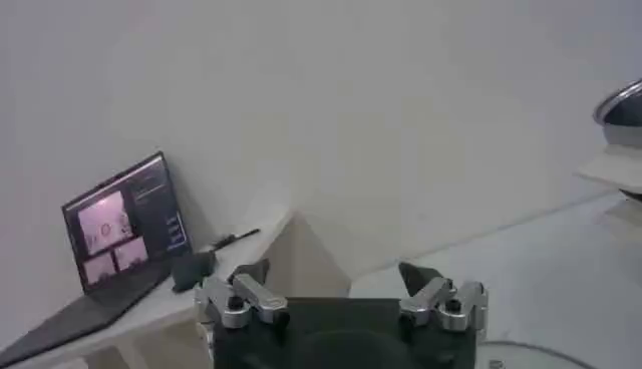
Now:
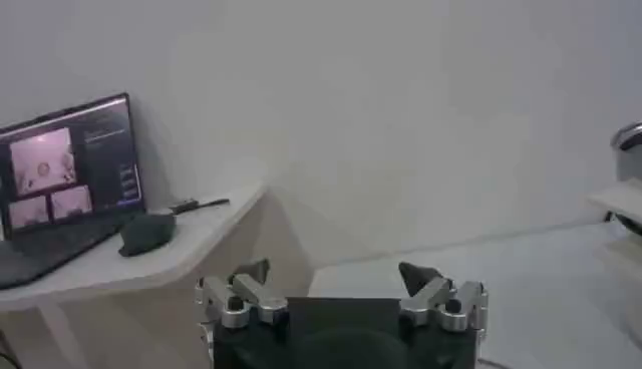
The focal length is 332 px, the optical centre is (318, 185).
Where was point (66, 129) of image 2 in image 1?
[119, 192]
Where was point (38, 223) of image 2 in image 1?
[108, 275]
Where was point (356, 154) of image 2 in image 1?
[369, 166]
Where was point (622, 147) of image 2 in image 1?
[605, 119]
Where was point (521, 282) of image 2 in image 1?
[550, 262]
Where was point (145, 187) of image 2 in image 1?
[189, 229]
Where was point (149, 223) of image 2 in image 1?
[193, 260]
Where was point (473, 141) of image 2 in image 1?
[479, 133]
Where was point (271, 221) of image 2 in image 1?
[303, 241]
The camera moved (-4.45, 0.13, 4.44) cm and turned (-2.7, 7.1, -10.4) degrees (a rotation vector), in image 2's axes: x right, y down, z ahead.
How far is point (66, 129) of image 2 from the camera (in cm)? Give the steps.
Same point in image 1: (119, 192)
Lens distortion: small
Without the rotation = (119, 192) rotated by (2.7, -7.1, 10.4) degrees = (62, 133)
Shift in x = 62 − 66 = -4 px, too small to triangulate
Depth ≈ 67.3 cm
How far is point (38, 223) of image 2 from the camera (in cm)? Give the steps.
Same point in image 1: (108, 275)
Lens distortion: small
Without the rotation = (108, 275) rotated by (2.7, -7.1, 10.4) degrees = (35, 220)
Shift in x = 35 − 38 = -3 px, too small to triangulate
Depth ≈ 67.8 cm
